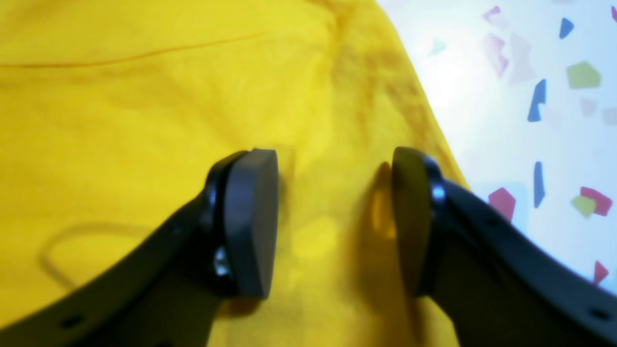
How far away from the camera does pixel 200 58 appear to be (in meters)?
0.123

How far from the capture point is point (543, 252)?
0.064 meters

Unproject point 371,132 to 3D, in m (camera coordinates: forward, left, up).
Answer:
(0.119, -0.022, 0.014)

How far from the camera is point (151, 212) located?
0.382 feet

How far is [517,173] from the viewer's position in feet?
0.386

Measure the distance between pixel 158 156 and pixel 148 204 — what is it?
0.053 feet

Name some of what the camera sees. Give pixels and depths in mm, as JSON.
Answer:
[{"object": "T-shirt", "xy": [80, 110], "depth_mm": 121}]

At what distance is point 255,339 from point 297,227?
0.038 m

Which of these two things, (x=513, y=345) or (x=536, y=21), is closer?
(x=513, y=345)

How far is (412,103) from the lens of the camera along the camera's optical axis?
11.9 centimetres

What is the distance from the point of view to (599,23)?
0.128 m

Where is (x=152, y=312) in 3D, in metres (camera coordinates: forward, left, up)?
(0.066, 0.029, -0.026)

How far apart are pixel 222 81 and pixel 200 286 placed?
7.0cm

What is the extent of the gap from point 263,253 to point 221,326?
40 mm

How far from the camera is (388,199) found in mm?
116

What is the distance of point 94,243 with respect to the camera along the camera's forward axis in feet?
0.375
